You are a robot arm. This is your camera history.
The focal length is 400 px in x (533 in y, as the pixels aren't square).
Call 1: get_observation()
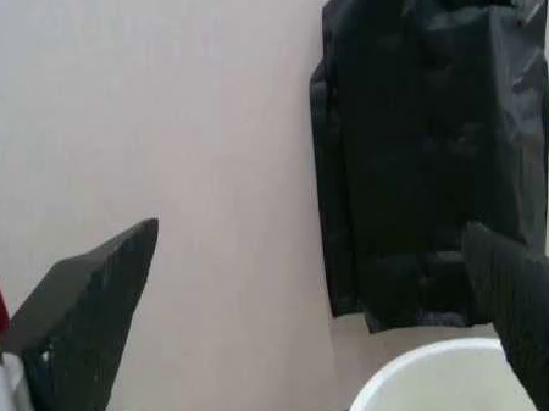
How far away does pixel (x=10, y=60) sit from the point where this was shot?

18.7 inches

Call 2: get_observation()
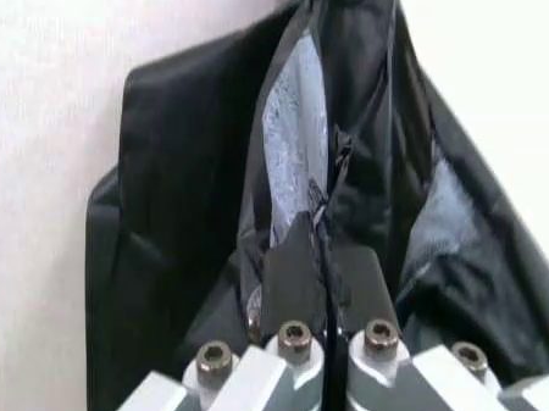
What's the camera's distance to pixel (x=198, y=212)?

10.0 inches

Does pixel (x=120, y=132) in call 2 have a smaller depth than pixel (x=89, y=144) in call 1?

Yes

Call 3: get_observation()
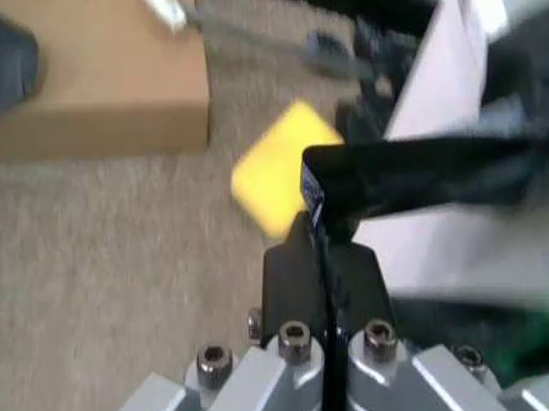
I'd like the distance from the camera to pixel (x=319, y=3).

20.1 inches

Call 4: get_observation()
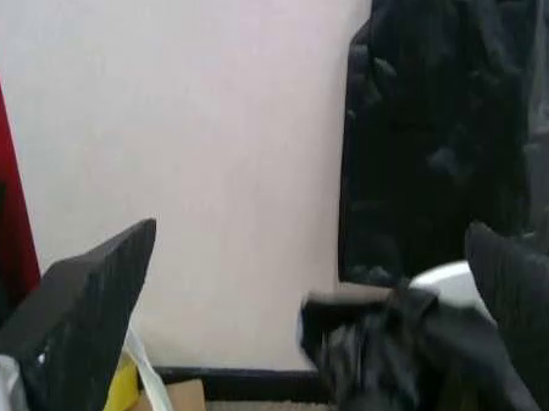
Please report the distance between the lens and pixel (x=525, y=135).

17.3 inches

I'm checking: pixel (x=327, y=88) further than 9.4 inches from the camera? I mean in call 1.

Yes

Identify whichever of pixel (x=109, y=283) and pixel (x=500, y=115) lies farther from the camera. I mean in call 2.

Pixel (x=500, y=115)

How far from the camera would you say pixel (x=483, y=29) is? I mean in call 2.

13.3 inches

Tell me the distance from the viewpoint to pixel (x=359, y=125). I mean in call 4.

19.4 inches

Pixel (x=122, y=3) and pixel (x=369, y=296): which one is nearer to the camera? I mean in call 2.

Pixel (x=369, y=296)

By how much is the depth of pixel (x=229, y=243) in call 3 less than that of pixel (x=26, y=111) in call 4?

6.1 inches

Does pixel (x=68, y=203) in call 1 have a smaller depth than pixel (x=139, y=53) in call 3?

No

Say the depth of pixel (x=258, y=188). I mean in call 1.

20.9 inches

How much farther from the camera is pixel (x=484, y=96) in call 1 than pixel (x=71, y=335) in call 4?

14.2 inches

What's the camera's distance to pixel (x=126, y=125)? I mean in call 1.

19.8 inches

